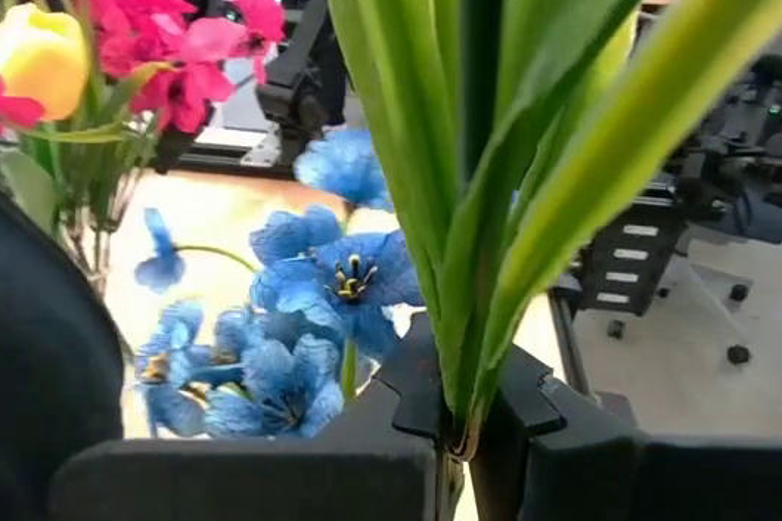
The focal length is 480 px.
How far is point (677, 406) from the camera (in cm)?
145.8
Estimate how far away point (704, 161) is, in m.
0.67
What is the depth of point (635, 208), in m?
0.71
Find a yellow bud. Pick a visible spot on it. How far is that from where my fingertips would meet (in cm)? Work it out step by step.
Where the fingertips would meet: pixel (442, 343), depth ≈ 11.0 cm
Yellow bud: pixel (34, 50), depth ≈ 17.7 cm
Ahead = object depth - fingertip depth = 17.7 - 11.0 = 6.7 cm
Right of the fingertips ≈ -14.6 cm
Down from the fingertips ≈ -9.8 cm
Distance = √(ahead² + right² + down²) = √(6.7² + (-14.6)² + (-9.8)²) = 18.8 cm
